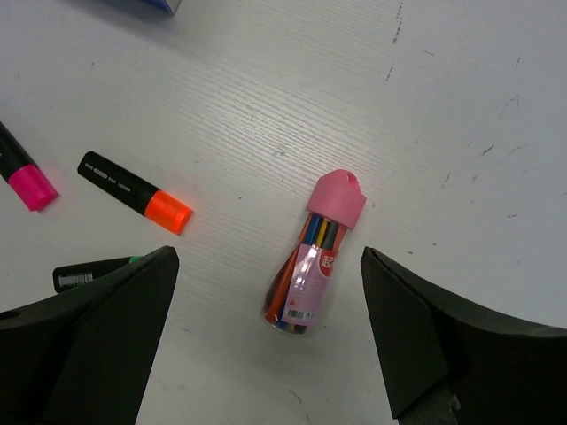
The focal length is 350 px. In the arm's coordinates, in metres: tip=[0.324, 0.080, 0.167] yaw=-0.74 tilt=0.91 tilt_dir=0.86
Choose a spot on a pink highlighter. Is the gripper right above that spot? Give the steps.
Pink highlighter: at (20, 172)
Going straight down, the gripper lands at: (284, 240)
Error right in the image ≈ -0.226 m
Error up in the image ≈ 0.058 m
Image right, in the arm's axes = (cos(yaw), sin(yaw)) = (cos(-0.74), sin(-0.74)) = (0.738, -0.674)
Image up, in the arm's axes = (-sin(yaw), cos(yaw)) = (0.674, 0.738)
Move = error right × image right + error up × image up = -0.226 × (0.738, -0.674) + 0.058 × (0.674, 0.738) = (-0.128, 0.195) m
Target = tip + move = (0.324, 0.080) + (-0.128, 0.195) = (0.196, 0.275) m
Length of the move = √((-0.128)² + 0.195²) = 0.233 m
Lined up (within 0.02 m)? 0.233 ≥ 0.02, so no
